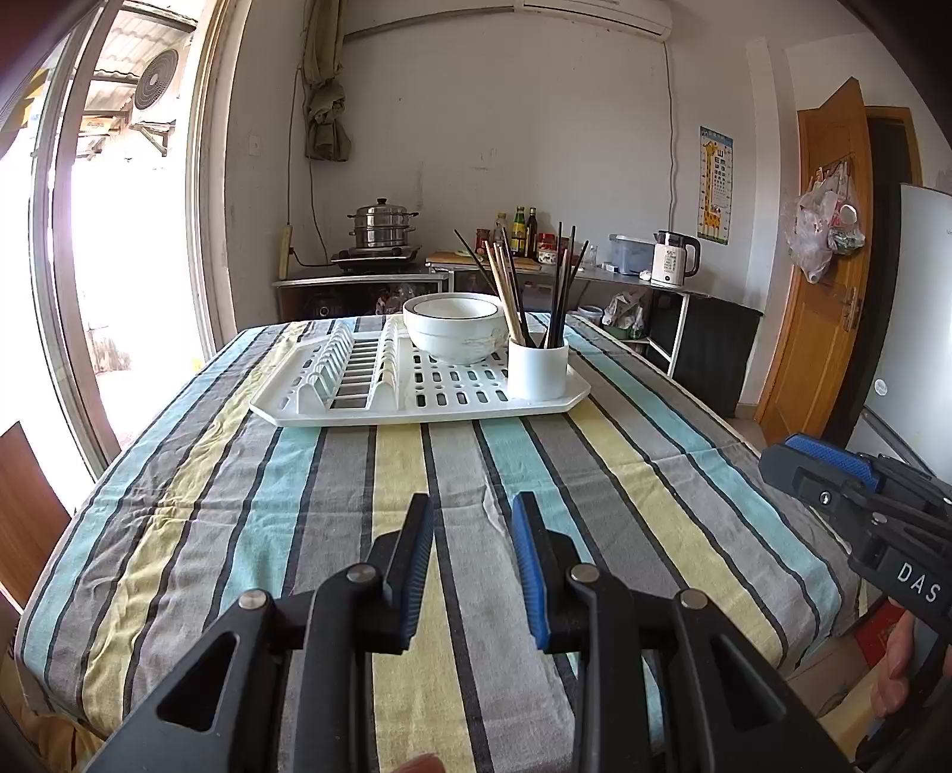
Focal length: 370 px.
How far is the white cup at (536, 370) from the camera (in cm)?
42.1
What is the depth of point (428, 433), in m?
0.358
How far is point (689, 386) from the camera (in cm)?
179.3
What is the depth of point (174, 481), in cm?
25.9
